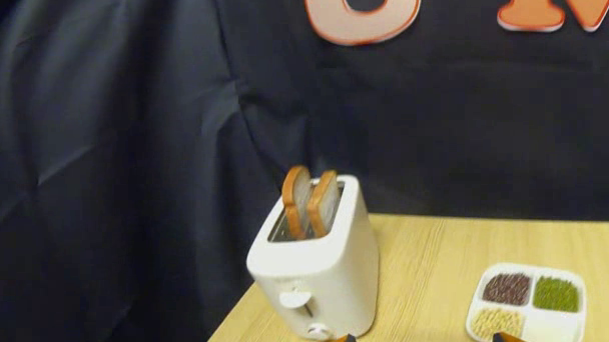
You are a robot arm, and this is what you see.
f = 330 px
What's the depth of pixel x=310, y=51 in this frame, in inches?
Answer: That's 29.1 in.
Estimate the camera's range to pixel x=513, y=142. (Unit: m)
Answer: Its depth is about 0.557 m.
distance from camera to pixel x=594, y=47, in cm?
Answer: Pixel x=594, y=47 sits about 36.7 cm away.
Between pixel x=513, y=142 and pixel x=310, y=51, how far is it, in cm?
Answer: Estimated: 51.5 cm.
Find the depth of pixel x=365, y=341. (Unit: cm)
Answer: The depth is 37.7 cm.
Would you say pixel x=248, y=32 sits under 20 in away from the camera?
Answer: no
